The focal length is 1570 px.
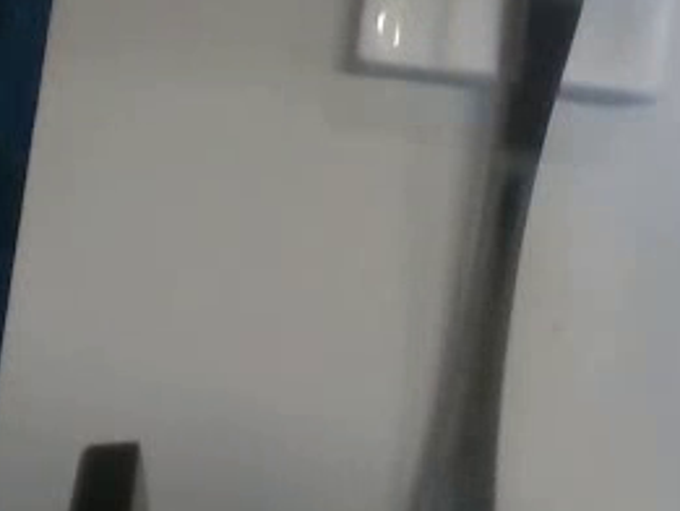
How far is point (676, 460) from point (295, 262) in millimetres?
104

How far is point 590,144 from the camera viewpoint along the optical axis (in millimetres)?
391

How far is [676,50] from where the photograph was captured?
1.268ft

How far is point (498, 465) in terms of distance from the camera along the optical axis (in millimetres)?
399

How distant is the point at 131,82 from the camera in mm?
414

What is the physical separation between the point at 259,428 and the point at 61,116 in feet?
0.325

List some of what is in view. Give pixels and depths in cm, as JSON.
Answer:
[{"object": "knife", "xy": [511, 157], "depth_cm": 38.9}]

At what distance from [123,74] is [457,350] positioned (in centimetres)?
11.4

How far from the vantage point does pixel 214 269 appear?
412 millimetres

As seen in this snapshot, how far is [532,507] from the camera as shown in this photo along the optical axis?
0.398 m

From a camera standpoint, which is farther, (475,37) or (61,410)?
(61,410)

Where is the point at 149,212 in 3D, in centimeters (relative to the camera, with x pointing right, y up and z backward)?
(-5.0, 1.1, -41.5)

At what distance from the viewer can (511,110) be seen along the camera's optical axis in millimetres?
387

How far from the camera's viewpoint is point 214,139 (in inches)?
16.15

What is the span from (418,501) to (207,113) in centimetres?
11.3

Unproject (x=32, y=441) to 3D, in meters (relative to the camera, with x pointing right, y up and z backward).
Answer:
(-0.083, -0.051, -0.423)
